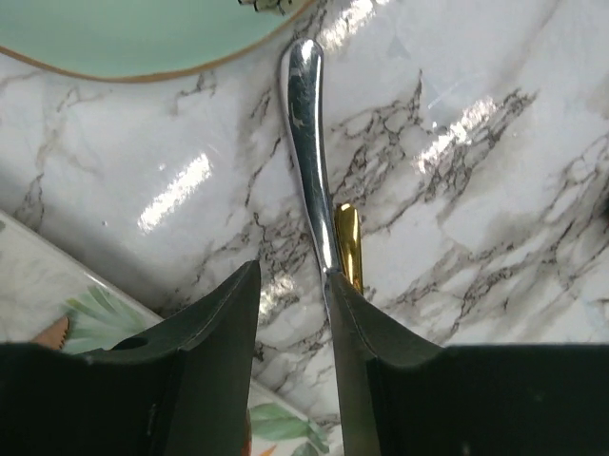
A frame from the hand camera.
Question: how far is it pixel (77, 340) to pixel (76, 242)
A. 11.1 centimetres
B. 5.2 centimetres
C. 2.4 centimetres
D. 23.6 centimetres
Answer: B. 5.2 centimetres

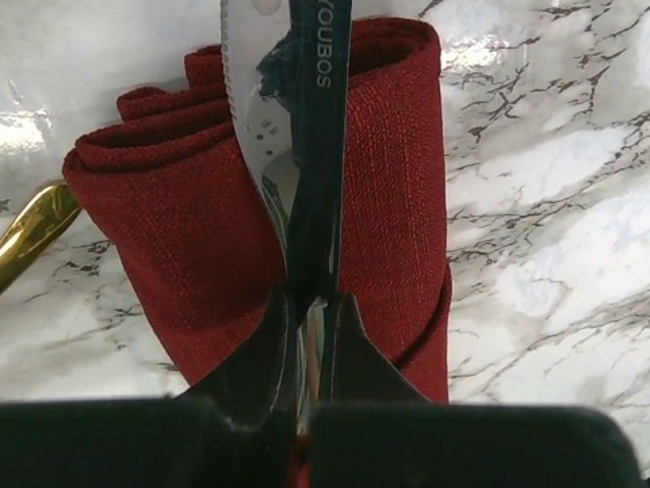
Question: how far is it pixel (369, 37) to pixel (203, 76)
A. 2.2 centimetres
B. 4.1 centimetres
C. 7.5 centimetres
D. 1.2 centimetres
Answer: B. 4.1 centimetres

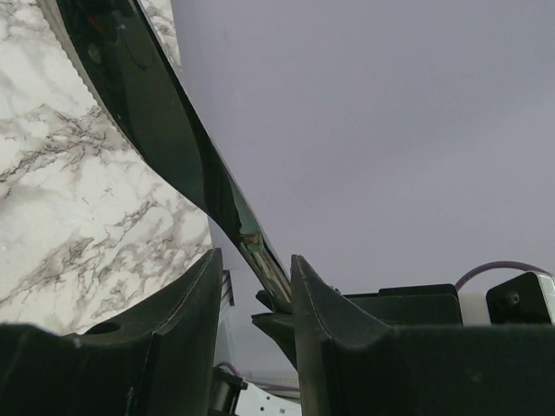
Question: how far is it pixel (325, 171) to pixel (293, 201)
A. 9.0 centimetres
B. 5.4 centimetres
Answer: A. 9.0 centimetres

